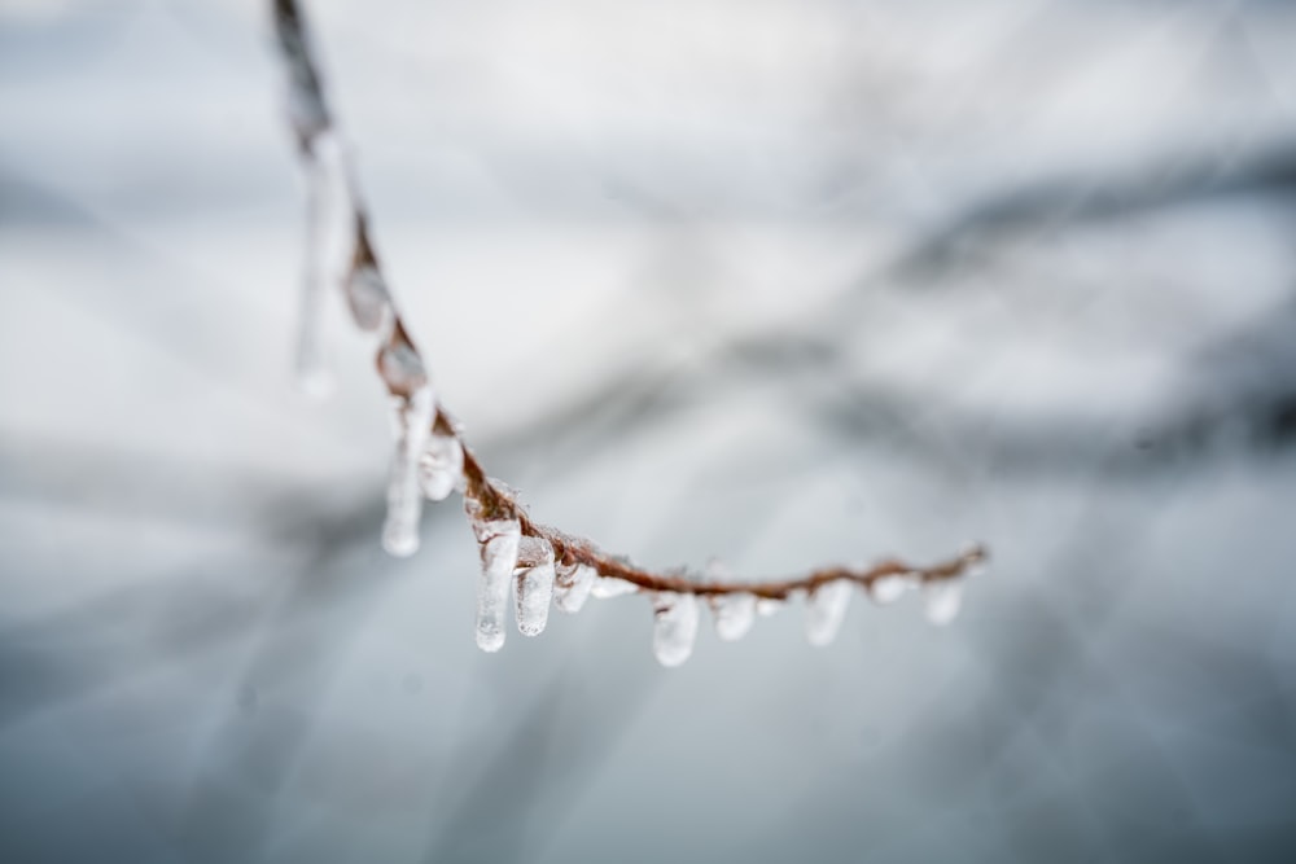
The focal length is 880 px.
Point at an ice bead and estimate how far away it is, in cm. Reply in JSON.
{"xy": [407, 474], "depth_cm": 12.5}
